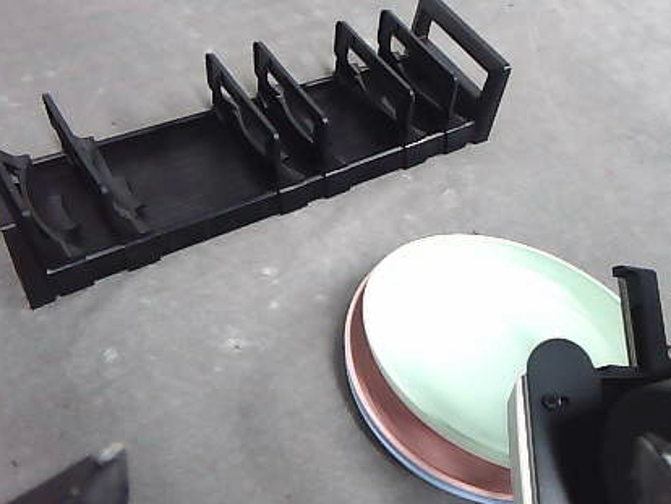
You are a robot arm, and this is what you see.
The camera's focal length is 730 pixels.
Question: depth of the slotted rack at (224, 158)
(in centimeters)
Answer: 60 centimeters

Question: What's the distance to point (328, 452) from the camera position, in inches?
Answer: 18 inches

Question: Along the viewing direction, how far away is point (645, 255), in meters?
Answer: 0.59 meters

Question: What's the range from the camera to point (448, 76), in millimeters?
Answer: 613 millimeters

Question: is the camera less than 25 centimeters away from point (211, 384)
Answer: no

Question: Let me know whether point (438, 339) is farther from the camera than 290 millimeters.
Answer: yes

